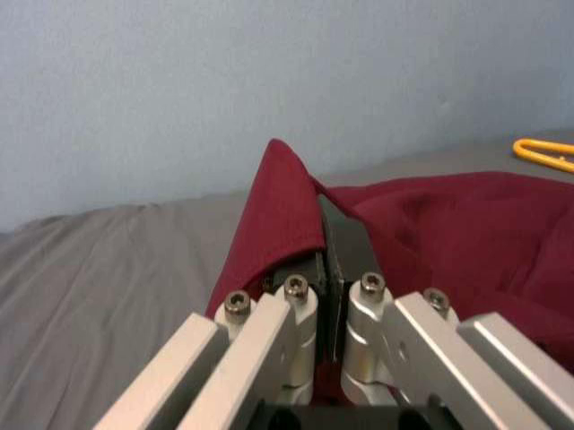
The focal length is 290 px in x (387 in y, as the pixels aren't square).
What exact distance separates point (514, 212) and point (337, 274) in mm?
330

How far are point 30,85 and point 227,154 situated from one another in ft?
1.131

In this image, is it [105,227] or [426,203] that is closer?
[426,203]

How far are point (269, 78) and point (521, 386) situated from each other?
0.529m

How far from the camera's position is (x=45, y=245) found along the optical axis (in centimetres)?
48.0

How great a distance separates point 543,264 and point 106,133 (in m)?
0.657

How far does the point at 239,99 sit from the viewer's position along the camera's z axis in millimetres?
544

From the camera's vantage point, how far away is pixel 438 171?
21.00 inches

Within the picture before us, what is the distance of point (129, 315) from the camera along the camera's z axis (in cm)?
35.2

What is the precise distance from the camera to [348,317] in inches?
3.74

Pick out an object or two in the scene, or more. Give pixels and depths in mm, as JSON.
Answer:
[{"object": "red shirt", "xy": [278, 216], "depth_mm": 122}]

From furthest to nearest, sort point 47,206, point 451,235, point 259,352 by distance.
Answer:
point 47,206 → point 451,235 → point 259,352

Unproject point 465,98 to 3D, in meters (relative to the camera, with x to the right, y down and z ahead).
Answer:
(0.367, -0.185, 0.588)

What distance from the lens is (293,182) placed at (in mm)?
131

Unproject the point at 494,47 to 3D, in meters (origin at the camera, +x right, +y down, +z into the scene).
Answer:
(0.406, -0.249, 0.557)

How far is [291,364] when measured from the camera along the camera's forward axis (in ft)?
0.281

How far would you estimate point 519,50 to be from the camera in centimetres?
56.4

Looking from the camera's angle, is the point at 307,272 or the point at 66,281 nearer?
the point at 307,272
